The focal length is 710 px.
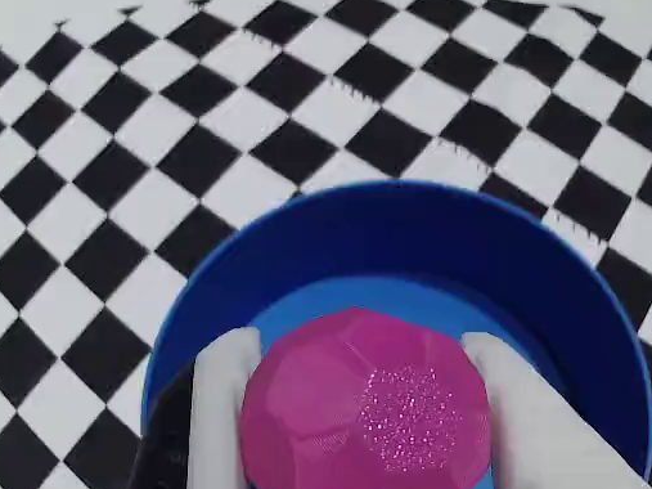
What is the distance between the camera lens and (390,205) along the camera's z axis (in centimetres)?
15.6

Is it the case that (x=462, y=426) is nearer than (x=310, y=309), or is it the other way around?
(x=462, y=426)

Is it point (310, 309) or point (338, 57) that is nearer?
point (310, 309)

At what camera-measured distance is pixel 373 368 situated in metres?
0.086

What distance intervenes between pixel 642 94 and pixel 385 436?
0.183 metres

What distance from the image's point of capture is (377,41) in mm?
228

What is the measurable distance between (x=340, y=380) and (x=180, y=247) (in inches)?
4.45

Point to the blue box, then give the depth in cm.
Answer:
[421, 229], 16.3 cm

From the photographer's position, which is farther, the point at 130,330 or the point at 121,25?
the point at 121,25

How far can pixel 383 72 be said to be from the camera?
0.725 ft

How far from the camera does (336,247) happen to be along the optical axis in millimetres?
170

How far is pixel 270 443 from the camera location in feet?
0.284

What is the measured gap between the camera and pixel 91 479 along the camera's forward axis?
0.158 metres

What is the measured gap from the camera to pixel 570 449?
0.079 meters

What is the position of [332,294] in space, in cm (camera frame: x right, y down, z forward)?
(0.2, 1.3, 18.1)

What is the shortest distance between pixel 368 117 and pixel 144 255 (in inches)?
3.11

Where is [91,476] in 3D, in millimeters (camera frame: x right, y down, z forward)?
(-60, 58, 158)

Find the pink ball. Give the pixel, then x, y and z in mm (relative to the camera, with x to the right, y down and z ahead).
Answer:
(367,426), at (5, 22, 83)

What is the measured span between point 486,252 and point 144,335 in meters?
0.089
